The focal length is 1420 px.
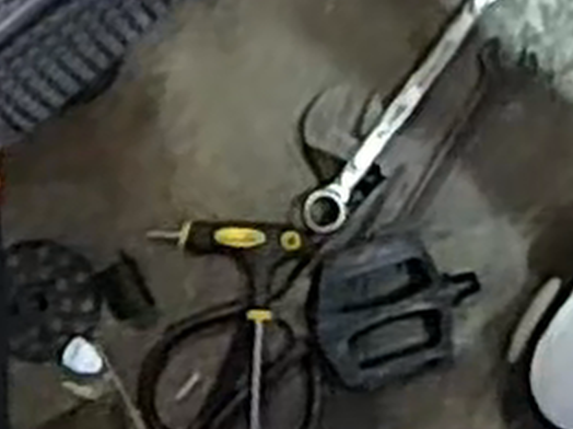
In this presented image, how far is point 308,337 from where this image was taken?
0.870m

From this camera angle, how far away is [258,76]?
0.871 meters

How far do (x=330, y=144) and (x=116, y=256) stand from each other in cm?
15.1

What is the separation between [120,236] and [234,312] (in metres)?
0.086

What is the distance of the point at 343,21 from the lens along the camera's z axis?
86.8 cm

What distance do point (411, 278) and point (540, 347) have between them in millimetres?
90

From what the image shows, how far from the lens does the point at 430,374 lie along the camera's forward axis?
897mm

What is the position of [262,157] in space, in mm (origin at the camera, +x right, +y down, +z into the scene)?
(-15, -36, 884)

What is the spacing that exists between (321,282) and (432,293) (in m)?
0.072

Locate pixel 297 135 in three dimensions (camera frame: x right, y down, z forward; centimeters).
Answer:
(0.7, -4.9, 87.7)

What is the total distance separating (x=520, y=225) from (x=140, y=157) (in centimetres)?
24.4

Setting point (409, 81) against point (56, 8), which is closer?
point (56, 8)

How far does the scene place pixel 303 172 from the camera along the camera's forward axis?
881 mm

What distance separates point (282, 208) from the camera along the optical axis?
888 mm

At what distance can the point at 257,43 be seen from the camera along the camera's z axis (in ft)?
2.841

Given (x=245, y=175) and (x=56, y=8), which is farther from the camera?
(x=245, y=175)

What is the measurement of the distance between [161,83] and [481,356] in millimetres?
264

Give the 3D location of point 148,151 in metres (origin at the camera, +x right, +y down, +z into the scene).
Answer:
(-0.085, -0.039, 0.874)

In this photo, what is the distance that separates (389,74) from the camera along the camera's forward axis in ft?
2.877

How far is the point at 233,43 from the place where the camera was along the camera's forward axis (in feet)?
2.838
